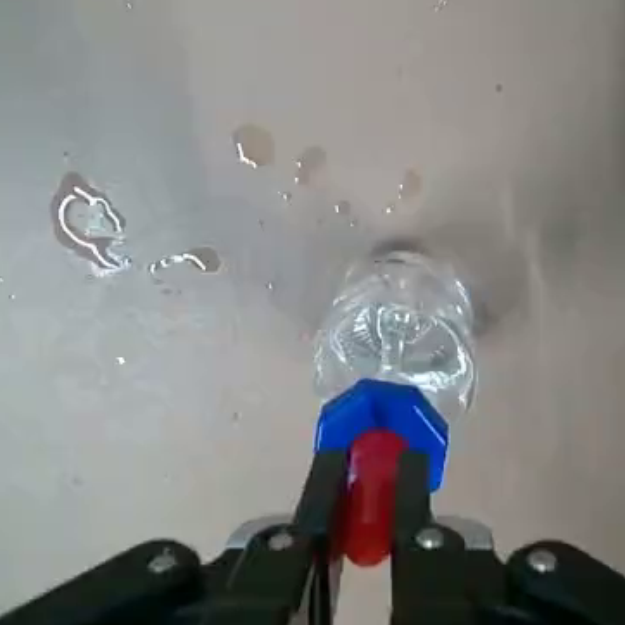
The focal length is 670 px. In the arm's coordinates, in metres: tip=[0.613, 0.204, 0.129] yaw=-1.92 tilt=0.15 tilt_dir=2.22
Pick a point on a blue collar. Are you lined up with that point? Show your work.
Blue collar: at (378, 425)
Going straight down, the gripper lands at: (374, 483)
Gap right in the image ≈ -0.001 m
Gap up in the image ≈ 0.006 m
Image right, in the arm's axes = (cos(yaw), sin(yaw)) = (cos(-1.92), sin(-1.92)) = (-0.342, -0.940)
Image up, in the arm's axes = (-sin(yaw), cos(yaw)) = (0.940, -0.342)
Move = gap right · image right + gap up · image up = -0.001 · (-0.342, -0.940) + 0.006 · (0.940, -0.342) = (0.006, -0.001) m
New position = tip + move = (0.613, 0.204) + (0.006, -0.001) = (0.619, 0.203) m
Length of the move = √(0.006² + (-0.001)²) = 0.006 m
Lined up (within 0.02 m)? 0.006 < 0.02, so yes
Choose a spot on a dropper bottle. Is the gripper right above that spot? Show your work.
Dropper bottle: at (396, 334)
Going straight down, the gripper lands at: (374, 483)
Gap right in the image ≈ -0.002 m
Gap up in the image ≈ 0.012 m
Image right, in the arm's axes = (cos(yaw), sin(yaw)) = (cos(-1.92), sin(-1.92)) = (-0.342, -0.940)
Image up, in the arm's axes = (-sin(yaw), cos(yaw)) = (0.940, -0.342)
Move = gap right · image right + gap up · image up = -0.002 · (-0.342, -0.940) + 0.012 · (0.940, -0.342) = (0.012, -0.002) m
New position = tip + move = (0.613, 0.204) + (0.012, -0.002) = (0.625, 0.202) m
Length of the move = √(0.012² + (-0.002)²) = 0.012 m
Lined up (within 0.02 m)? 0.012 < 0.02, so yes
